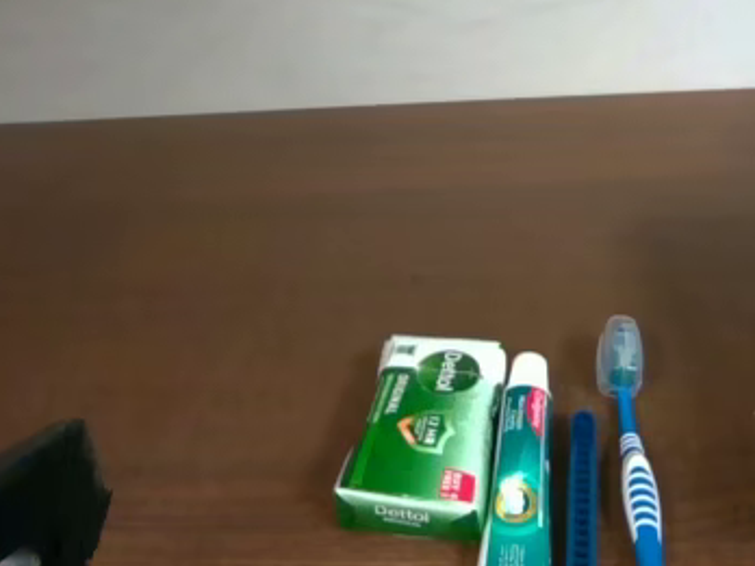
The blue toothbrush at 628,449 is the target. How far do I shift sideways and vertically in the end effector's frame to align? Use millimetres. It's 74 millimetres to the right and 144 millimetres down.
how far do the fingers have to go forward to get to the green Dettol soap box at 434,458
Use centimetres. About 12.8 centimetres.
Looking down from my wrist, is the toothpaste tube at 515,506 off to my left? No.
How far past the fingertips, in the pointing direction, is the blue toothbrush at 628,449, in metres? Around 0.142 metres forward.
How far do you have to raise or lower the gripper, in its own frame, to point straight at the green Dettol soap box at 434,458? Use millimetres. Go 133 millimetres down.
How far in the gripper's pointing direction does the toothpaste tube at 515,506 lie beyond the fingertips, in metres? Approximately 0.115 metres.
